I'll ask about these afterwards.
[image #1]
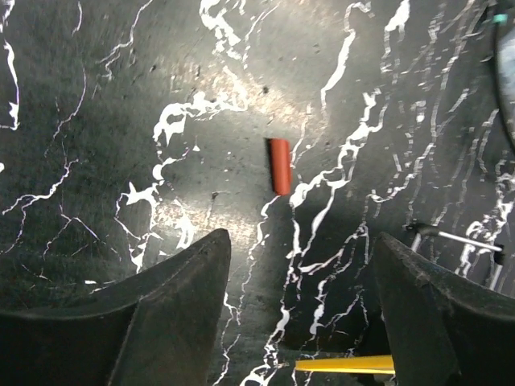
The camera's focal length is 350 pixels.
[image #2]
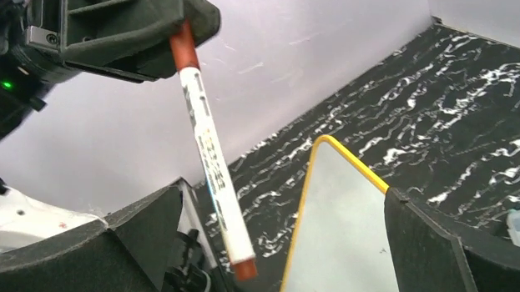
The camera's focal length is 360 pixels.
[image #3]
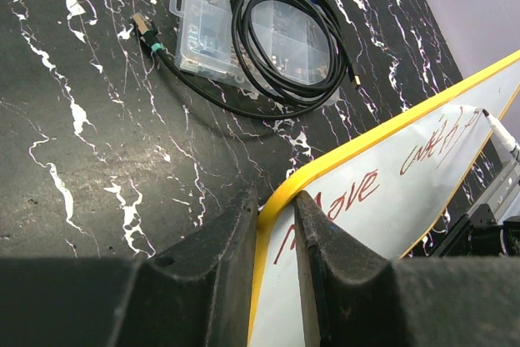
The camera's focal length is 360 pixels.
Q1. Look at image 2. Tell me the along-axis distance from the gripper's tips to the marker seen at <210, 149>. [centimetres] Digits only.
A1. 2.3

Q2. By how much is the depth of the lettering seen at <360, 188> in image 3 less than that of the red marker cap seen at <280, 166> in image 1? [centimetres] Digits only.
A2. 5.6

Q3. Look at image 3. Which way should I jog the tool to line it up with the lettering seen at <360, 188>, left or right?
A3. right

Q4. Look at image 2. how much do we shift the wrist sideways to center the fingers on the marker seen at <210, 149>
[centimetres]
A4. 3.1 left

